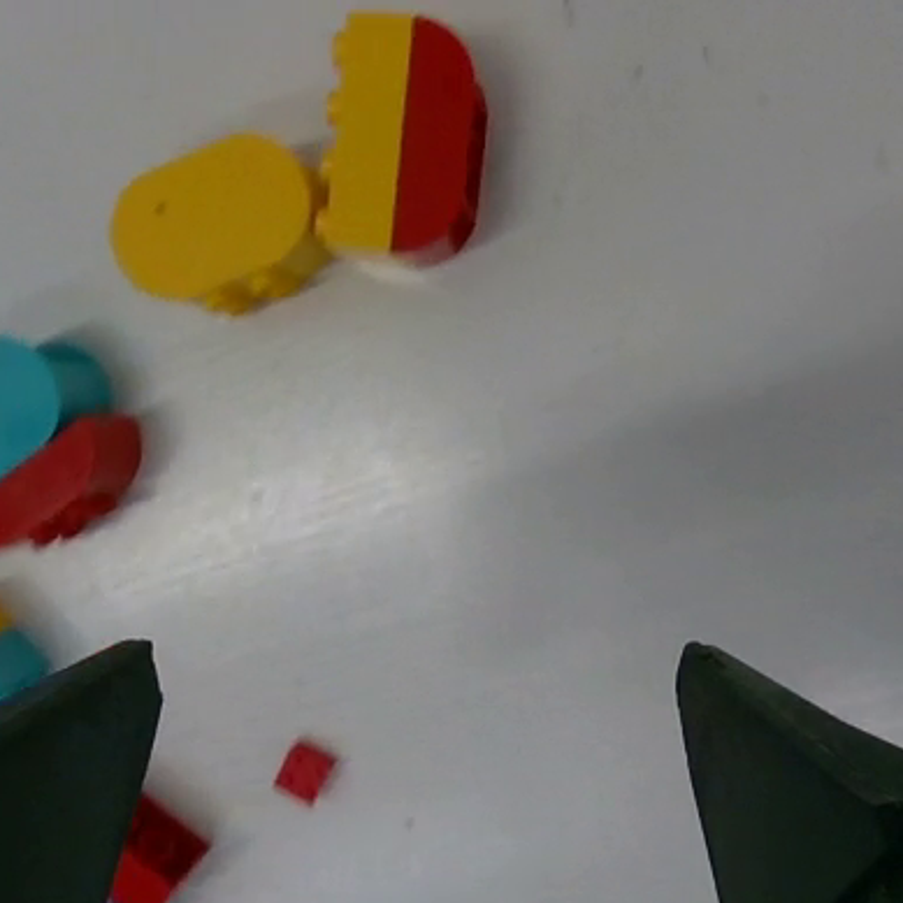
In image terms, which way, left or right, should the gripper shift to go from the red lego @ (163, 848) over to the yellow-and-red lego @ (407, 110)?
right
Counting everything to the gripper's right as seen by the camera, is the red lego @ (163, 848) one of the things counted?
no
